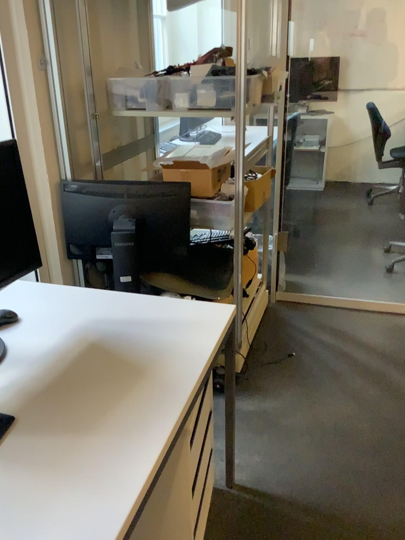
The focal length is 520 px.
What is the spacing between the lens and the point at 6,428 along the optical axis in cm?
110

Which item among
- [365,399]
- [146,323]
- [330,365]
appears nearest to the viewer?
[146,323]

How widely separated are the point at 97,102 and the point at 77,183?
0.41m

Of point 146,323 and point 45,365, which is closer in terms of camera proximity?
point 45,365

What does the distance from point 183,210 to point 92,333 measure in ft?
3.20

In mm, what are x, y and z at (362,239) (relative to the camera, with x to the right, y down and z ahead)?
(1277, -241, 4186)

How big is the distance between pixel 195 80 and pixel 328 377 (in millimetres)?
1507

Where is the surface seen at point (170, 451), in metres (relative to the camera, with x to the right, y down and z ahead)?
(-0.08, 0.47, 1.35)

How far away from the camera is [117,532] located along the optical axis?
2.89ft

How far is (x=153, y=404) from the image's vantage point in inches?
46.2

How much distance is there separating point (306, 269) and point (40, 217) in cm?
206

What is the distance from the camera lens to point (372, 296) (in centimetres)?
321

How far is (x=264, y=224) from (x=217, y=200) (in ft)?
2.46

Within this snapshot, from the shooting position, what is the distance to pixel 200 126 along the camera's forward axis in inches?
108

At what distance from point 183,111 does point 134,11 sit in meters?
0.91

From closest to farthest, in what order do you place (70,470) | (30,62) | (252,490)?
(70,470) → (252,490) → (30,62)

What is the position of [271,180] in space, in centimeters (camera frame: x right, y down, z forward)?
(39, -50, 294)

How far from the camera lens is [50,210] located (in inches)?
88.4

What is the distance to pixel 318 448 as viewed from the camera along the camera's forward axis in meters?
2.06

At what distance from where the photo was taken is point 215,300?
2297 millimetres

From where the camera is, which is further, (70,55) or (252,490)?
(70,55)

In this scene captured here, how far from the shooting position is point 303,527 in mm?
1713

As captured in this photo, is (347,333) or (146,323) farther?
(347,333)
